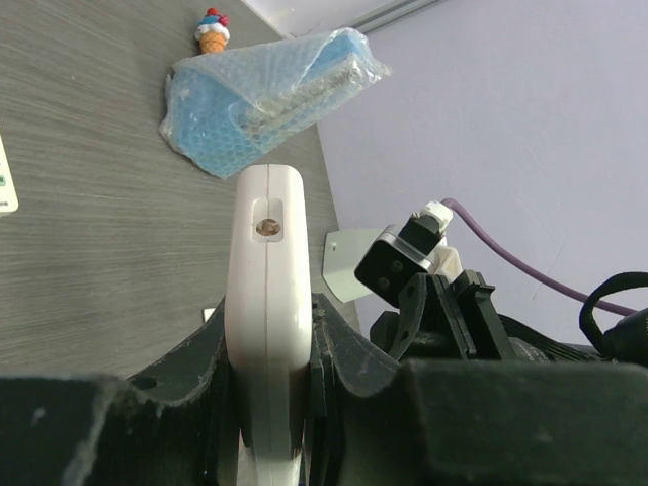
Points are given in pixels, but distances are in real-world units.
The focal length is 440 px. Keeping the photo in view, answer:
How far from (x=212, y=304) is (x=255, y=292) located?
391 mm

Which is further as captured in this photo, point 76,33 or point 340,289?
point 340,289

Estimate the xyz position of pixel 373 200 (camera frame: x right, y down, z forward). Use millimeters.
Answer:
(96, -84, 890)

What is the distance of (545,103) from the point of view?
78.6cm

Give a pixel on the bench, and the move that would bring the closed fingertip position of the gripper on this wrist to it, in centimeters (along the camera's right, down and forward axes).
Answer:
(111, 233), offset (-16.4, -2.7, 20.7)

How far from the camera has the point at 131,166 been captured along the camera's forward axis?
39.3 centimetres

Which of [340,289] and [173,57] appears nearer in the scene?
[173,57]

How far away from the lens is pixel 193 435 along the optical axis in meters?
0.060

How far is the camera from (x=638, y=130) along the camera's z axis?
2.423 ft

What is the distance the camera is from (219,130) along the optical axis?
0.441 m

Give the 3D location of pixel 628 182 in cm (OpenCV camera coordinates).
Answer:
(48.9, -9.7, 74.2)

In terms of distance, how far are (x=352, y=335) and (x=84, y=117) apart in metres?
0.353

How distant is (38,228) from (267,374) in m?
0.287

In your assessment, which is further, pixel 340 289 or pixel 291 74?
pixel 340 289

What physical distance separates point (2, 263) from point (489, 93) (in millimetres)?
803

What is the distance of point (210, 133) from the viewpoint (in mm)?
442

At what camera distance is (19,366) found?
0.262 metres

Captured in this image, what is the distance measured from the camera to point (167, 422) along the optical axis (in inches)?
1.83
